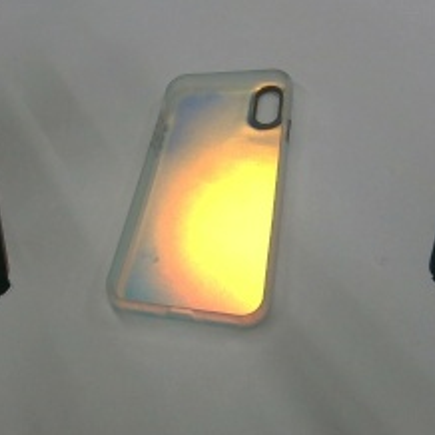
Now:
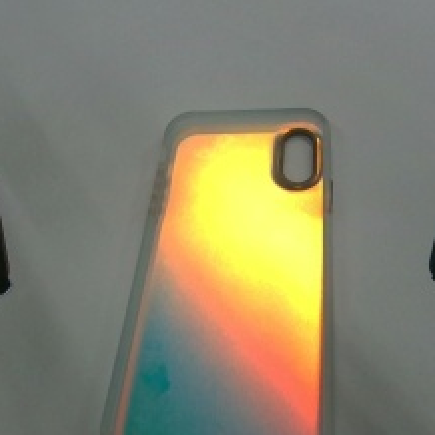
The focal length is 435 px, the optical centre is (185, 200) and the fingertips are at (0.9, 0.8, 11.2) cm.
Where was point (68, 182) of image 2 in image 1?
[90, 128]
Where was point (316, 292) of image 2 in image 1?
[270, 202]
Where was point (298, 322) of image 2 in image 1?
[256, 225]
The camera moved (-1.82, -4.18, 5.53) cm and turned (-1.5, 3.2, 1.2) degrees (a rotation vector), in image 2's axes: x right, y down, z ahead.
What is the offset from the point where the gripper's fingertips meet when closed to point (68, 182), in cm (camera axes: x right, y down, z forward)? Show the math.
Match in image 1: (90, 128)
Lens distortion: small
Corrected for the turn = (90, 128) rotated by (1.5, -3.2, -1.2) degrees = (62, 117)
Shift in y = 117 − 182 = -65 px
Pixels from centre = 117 − 200 = -83 px
Depth = (focal length × move down − pixels from centre × move ahead) ÷ shift = (435 × (-4.18) − (-83) × 5.53) ÷ (-65) = (-1818.3 − (-458.99)) ÷ (-65) = -1359.31 ÷ (-65) = 20.9 cm
Right of the camera = (x − centre x) × depth ÷ focal length = (68 − 185) × 20.9 ÷ 435 = -5.6 cm
Down from the camera = (y − centre y) × depth ÷ focal length = (182 − 200) × 20.9 ÷ 435 = -0.9 cm
From the fingertips = (right, down, depth) − fingertips = (-5.6, -0.9, 20.9) − (0.9, 0.8, 11.2) = (-6.5, -1.7, 9.7) cm
Between the fingers? no
